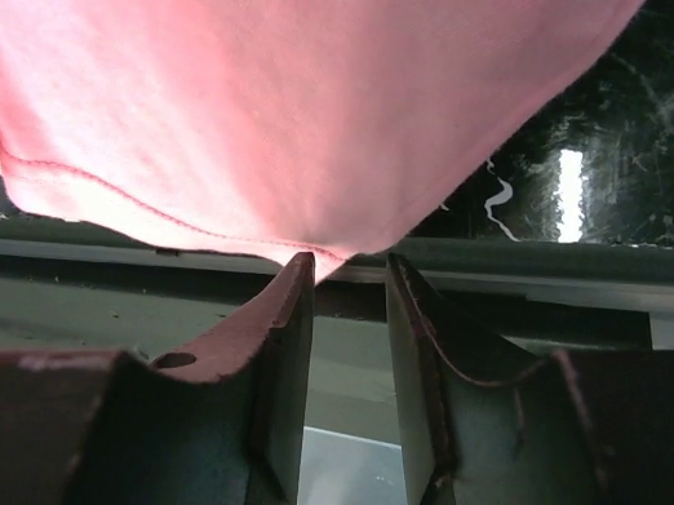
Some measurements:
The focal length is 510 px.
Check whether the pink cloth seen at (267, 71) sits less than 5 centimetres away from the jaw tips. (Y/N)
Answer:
N.
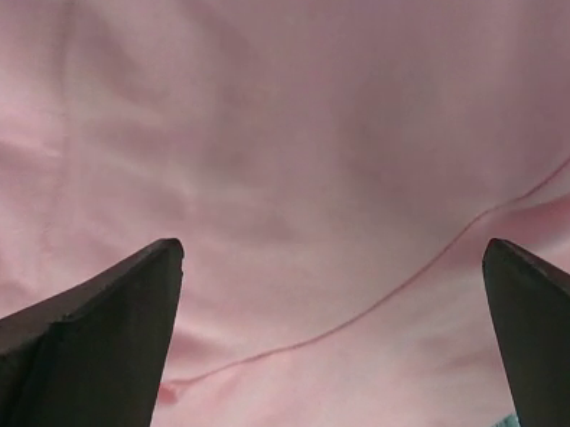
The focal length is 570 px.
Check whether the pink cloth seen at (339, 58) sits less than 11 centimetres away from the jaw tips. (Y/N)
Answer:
Y.
